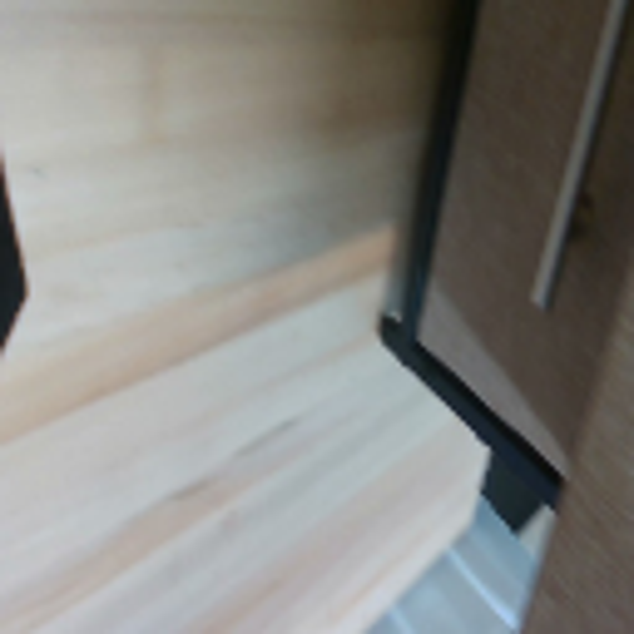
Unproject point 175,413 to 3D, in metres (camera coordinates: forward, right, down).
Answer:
(0.395, -0.091, 0.047)

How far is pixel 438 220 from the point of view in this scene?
0.495 meters

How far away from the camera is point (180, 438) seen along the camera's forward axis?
405mm

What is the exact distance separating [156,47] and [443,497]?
585 mm

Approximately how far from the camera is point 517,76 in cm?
43.5

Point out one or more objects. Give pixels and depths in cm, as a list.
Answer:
- thin silver handle [577,175]: 38.7 cm

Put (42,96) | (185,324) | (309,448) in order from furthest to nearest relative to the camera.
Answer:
(309,448), (185,324), (42,96)

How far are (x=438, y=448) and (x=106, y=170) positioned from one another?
1.629 feet

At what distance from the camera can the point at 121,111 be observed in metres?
0.300

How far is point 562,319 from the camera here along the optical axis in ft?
1.409

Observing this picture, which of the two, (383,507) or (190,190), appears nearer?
(190,190)

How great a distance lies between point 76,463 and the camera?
0.353m

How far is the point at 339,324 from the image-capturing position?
0.489 metres

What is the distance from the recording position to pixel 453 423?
711 millimetres

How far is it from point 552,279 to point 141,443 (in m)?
0.276

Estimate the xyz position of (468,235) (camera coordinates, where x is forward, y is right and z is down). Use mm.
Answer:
(478, 117, -47)

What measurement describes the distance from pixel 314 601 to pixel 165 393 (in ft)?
1.000

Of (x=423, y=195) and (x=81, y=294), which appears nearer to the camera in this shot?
(x=81, y=294)
